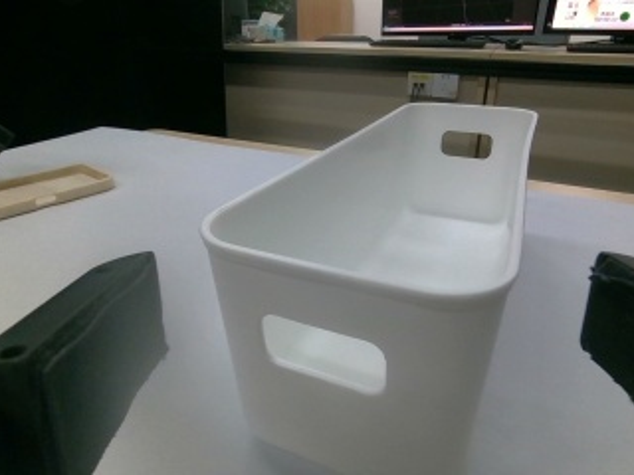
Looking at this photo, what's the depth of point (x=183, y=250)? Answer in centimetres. around 33.0 cm
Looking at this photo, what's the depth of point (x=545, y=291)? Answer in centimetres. around 28.3 cm
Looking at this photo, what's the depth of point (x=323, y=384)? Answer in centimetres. around 14.0 cm
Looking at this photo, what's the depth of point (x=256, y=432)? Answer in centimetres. around 17.4 cm
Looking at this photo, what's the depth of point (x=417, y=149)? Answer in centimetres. around 35.6 cm
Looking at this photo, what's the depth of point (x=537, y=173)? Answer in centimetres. around 142.7 cm
